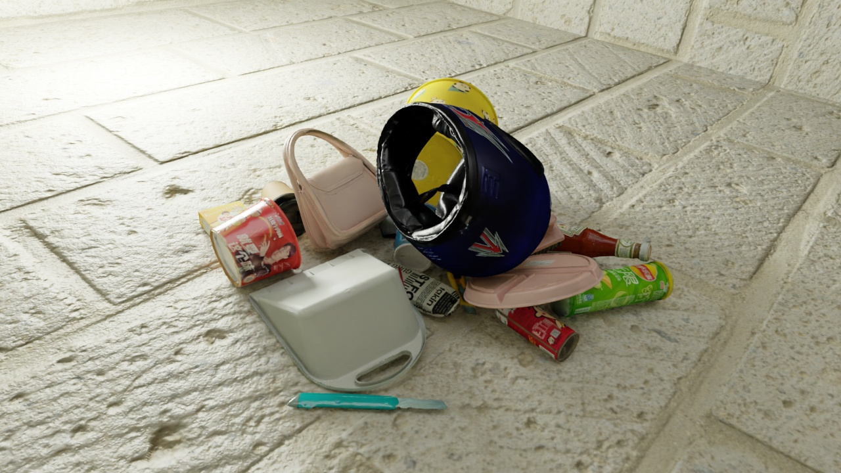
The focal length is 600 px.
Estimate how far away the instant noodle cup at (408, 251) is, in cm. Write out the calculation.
Edge pixels: (396, 232), (431, 267)
True size parallel to the image plane ≈ 9.1 cm
Apparent size = √((431 − 396)² + (267 − 232)²) = 49 px
Distance from the camera = focal length × true size / apparent size = 600 × 9.1 / 49 = 111.4 cm
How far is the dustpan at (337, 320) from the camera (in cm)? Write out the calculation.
Edge pixels: (274, 335), (398, 273)
True size parallel to the image plane ≈ 21.8 cm
Apparent size = √((398 − 274)² + (335 − 273)²) = 139 px
Distance from the camera = focal length × true size / apparent size = 600 × 21.8 / 139 = 94.1 cm
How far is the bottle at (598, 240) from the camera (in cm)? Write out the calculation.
Edge pixels: (551, 246), (650, 259)
True size parallel to the image plane ≈ 18.9 cm
Apparent size = √((650 − 551)² + (259 − 246)²) = 100 px
Distance from the camera = focal length × true size / apparent size = 600 × 18.9 / 100 = 113.4 cm
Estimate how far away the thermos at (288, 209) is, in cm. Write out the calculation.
Edge pixels: (263, 186), (304, 231)
True size parallel to the image plane ≈ 11.8 cm
Apparent size = √((304 − 263)² + (231 − 186)²) = 61 px
Distance from the camera = focal length × true size / apparent size = 600 × 11.8 / 61 = 116.1 cm
